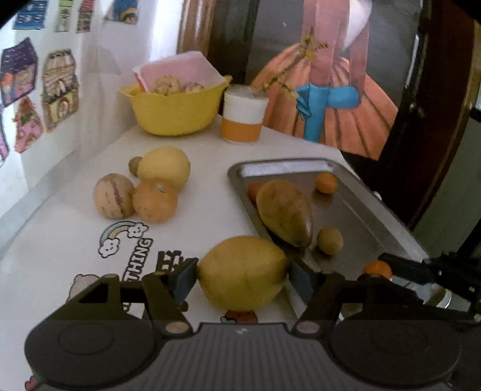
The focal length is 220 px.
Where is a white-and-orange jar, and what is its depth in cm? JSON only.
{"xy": [243, 120], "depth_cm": 37.8}
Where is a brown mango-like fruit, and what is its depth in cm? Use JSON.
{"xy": [286, 210], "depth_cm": 20.3}
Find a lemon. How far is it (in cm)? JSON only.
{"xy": [163, 167], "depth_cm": 22.7}
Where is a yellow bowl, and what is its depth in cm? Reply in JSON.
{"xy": [177, 111], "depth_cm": 33.3}
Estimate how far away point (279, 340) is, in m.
0.05
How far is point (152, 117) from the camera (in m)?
0.34
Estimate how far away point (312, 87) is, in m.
0.64
